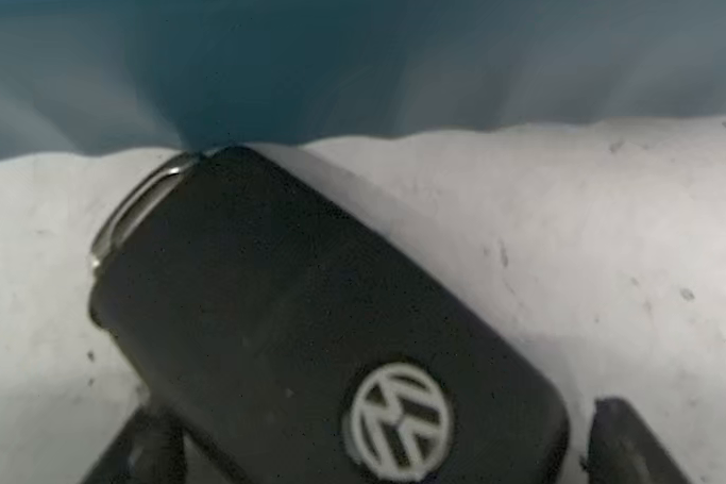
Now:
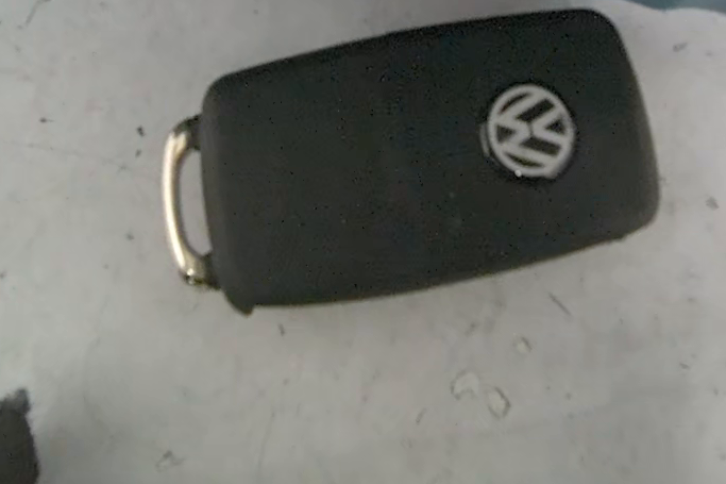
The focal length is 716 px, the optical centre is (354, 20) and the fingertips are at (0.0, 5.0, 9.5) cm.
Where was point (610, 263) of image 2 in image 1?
[602, 382]
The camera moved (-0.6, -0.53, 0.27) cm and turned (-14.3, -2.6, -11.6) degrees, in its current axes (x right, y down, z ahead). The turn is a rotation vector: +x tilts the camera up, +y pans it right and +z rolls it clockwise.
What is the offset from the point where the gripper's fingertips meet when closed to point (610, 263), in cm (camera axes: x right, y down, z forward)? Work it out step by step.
Same point in image 1: (602, 382)
Lens distortion: small, but non-square pixels can throw off triangulation
Estimated depth: about 10.2 cm
Right of the camera: about 3.6 cm
Down from the camera: about 3.2 cm
From the fingertips = (right, down, depth) - fingertips = (3.6, 3.2, 10.2) - (0.0, 5.0, 9.5) = (3.6, -1.8, 0.7) cm
Between the fingers? maybe
